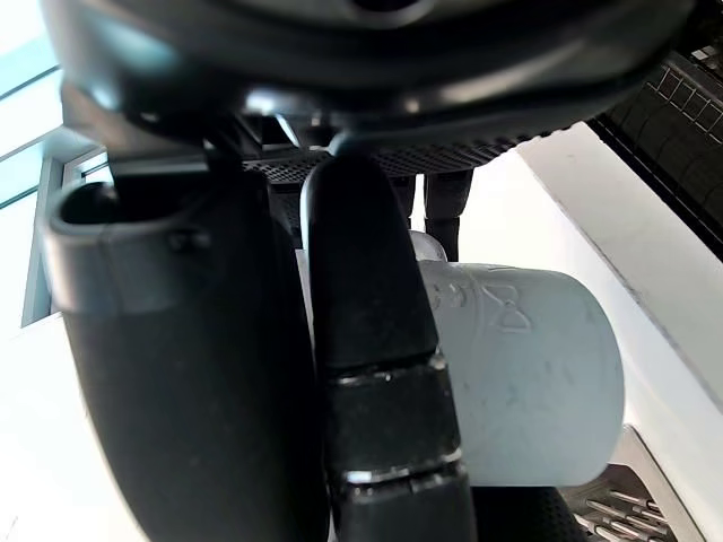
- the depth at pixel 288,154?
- 7.4 centimeters
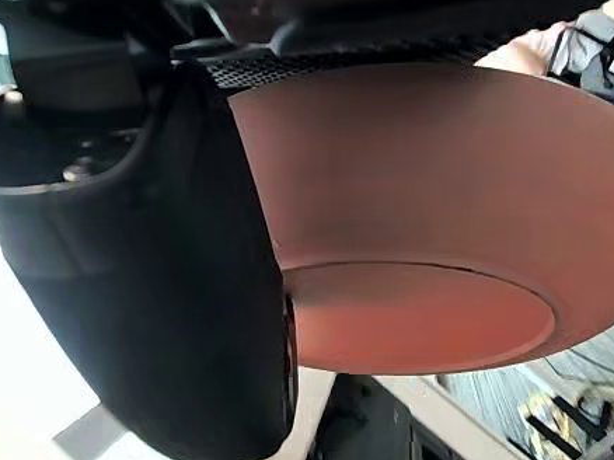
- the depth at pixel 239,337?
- 6.4 centimeters
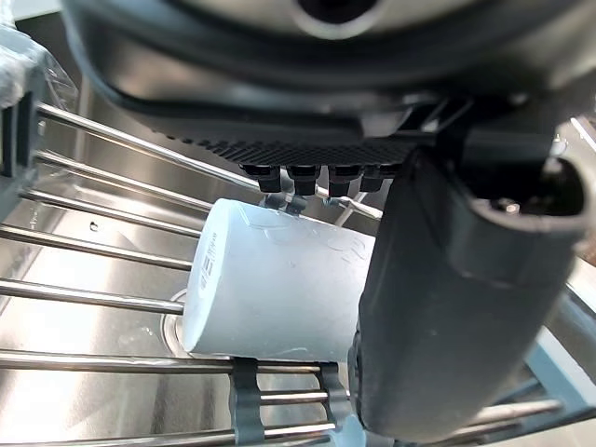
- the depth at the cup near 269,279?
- 10.6 centimeters
